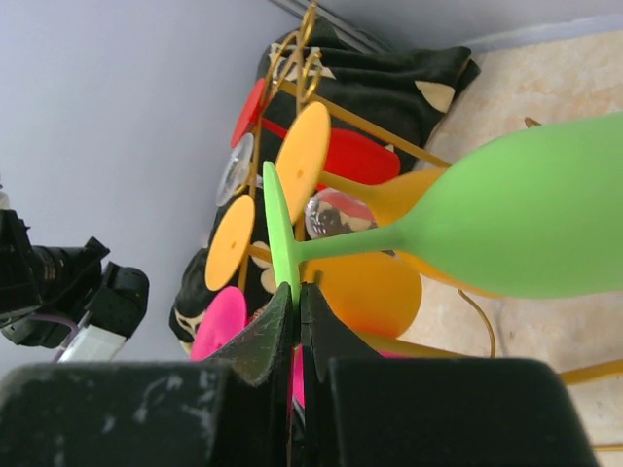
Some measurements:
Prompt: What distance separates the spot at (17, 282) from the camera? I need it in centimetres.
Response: Roughly 34.9 cm from the viewpoint.

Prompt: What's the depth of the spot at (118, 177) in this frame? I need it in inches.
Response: Its depth is about 28.9 in.

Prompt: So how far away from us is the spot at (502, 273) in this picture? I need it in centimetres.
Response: Somewhere near 13.3 cm.

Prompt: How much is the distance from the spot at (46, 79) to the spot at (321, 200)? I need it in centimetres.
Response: 59.4 cm

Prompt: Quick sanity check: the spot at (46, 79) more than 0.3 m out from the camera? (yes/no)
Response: Yes

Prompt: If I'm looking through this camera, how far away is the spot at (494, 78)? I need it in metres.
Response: The camera is 0.571 m from the spot at (494, 78).

